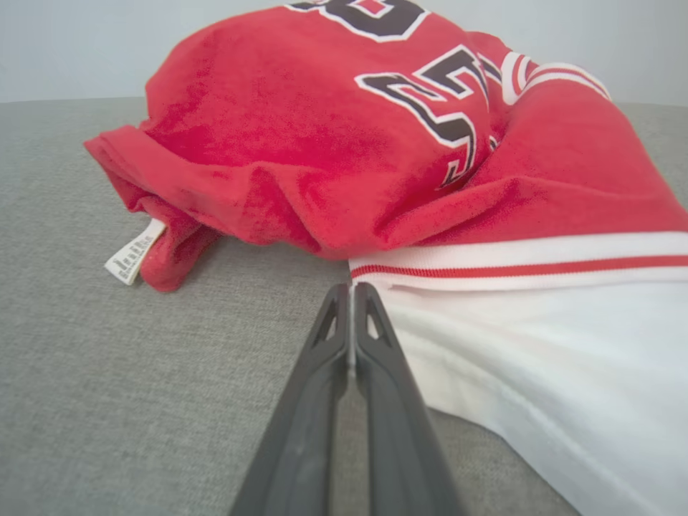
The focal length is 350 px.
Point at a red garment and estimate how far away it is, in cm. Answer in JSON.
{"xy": [337, 106], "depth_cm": 12.7}
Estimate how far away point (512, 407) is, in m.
0.108
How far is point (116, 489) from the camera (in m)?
0.105
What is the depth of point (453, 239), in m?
0.130
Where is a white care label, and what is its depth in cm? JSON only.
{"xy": [123, 264], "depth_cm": 15.9}
